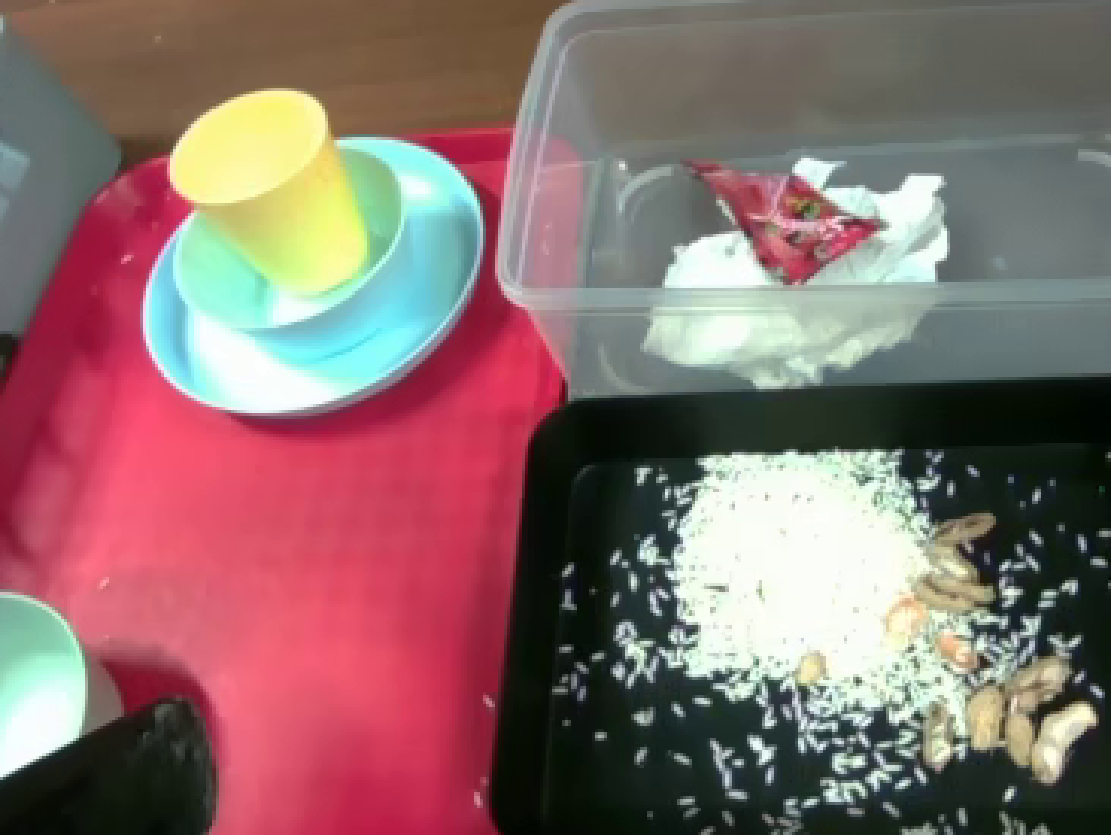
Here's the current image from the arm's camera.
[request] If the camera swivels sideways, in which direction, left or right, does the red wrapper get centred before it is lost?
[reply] right
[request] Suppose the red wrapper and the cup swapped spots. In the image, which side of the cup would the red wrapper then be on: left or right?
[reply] left
